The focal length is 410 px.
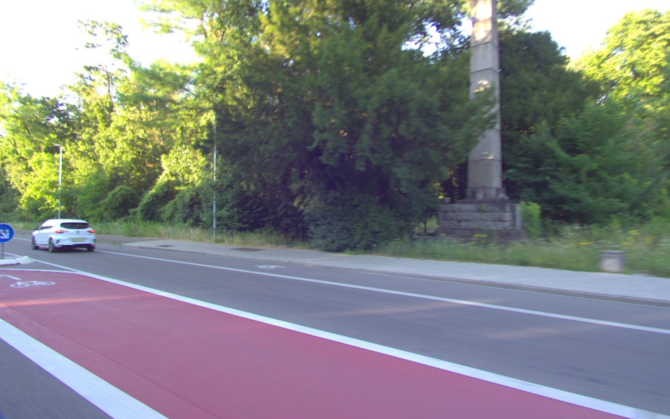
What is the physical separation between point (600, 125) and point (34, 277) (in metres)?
20.5

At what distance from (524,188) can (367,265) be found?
523 inches

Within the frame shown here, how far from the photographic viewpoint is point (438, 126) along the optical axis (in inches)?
555

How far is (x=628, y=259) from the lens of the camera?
11.0 meters

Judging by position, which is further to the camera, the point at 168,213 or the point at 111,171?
the point at 111,171

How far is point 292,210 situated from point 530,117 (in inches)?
460

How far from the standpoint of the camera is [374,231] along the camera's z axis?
50.1 ft

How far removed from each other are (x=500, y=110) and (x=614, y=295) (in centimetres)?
707

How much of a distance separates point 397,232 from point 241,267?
20.2ft

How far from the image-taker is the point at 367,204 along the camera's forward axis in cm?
1538

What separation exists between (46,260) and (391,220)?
1250cm

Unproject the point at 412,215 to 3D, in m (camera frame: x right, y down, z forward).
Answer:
(3.48, 0.25, 18.80)

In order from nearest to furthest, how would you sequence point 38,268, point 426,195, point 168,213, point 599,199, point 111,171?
point 38,268, point 599,199, point 426,195, point 168,213, point 111,171

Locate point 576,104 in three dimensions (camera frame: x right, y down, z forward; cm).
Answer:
(1168, -493, 2050)

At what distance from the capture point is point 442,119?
13740 mm

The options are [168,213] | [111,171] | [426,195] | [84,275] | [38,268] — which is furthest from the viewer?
[111,171]

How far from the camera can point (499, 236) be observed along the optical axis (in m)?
17.0

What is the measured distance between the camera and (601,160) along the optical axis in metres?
17.4

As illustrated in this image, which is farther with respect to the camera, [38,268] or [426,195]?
[426,195]

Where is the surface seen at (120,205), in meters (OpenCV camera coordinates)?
(-18.43, -0.32, 33.85)

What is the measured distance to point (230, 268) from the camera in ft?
39.3

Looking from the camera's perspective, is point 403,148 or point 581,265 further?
point 403,148

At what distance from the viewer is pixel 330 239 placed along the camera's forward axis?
1602 centimetres
